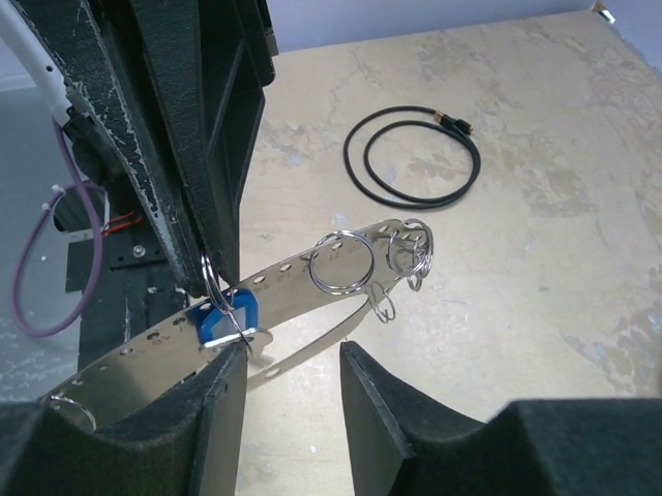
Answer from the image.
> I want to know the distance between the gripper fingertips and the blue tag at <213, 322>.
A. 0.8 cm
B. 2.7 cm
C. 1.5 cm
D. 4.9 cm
B
